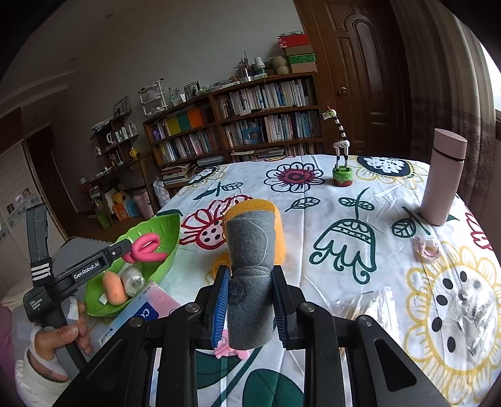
Input: The grey felt roll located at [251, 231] doesn't move. Which way, right or left, does the pink tissue pack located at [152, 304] need to travel in the image to reach it?
Output: Right
Input: Toward the pink tissue pack: does the grey felt roll go closer to the camera or farther from the camera?
Output: Farther
Input: For grasp planning: is the width of the grey felt roll more than 1 cm?
Output: Yes
Input: Answer down or up: on screen, which way is the grey felt roll from the pink tissue pack?
Output: Up
